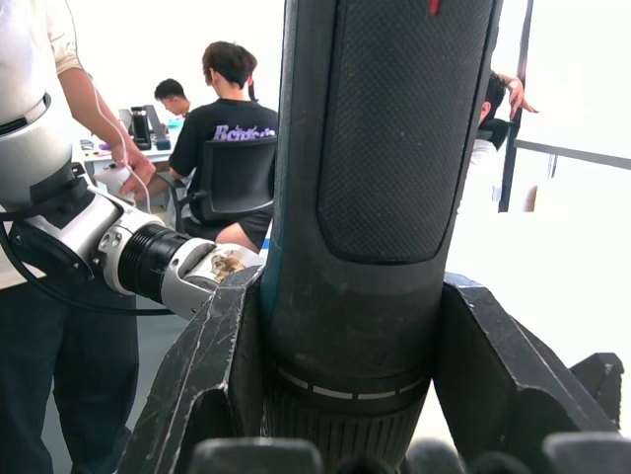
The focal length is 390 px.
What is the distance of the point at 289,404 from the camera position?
8.0 centimetres

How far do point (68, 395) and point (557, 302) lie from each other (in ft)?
3.003

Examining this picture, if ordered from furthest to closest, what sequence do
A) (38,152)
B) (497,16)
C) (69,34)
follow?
(69,34) → (38,152) → (497,16)

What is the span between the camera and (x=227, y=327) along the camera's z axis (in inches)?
2.59

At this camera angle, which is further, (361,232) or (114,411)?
(114,411)

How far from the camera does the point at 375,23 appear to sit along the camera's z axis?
0.182ft

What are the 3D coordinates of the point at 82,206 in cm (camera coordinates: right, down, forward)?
(-16.6, -1.9, 27.5)

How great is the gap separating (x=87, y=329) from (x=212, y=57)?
2.727 feet

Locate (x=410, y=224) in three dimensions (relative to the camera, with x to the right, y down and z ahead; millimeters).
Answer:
(16, -1, 65)

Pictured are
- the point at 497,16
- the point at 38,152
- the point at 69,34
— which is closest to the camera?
the point at 497,16

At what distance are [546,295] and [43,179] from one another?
46.8 centimetres

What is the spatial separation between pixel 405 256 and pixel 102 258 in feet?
0.872

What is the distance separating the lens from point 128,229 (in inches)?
10.93

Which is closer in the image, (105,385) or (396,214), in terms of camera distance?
(396,214)

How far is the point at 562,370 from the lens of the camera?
59 millimetres

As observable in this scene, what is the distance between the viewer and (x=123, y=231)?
276 millimetres

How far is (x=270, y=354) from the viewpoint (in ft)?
0.257

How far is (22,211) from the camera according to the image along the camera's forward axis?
25.8cm

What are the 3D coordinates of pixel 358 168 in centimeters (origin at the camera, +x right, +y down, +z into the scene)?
(0.7, -1.0, 6.2)

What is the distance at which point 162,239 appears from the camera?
27.6 centimetres

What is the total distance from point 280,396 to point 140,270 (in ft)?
0.725

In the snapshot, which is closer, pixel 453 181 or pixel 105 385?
pixel 453 181
